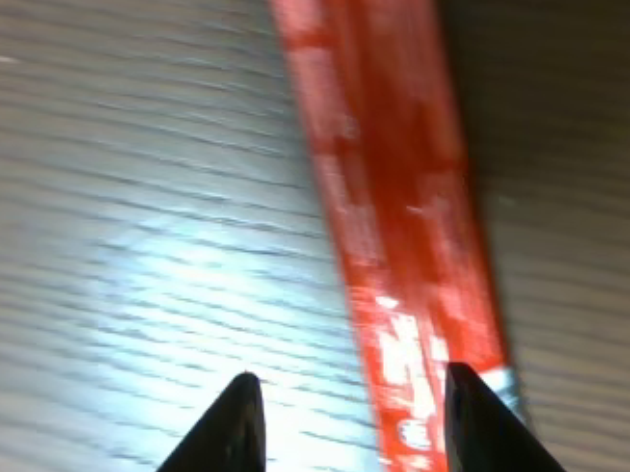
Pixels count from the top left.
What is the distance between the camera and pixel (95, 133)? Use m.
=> Roughly 0.129 m from the viewpoint.
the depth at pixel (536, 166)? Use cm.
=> Roughly 12.3 cm from the viewpoint.
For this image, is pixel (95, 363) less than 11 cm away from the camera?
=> No
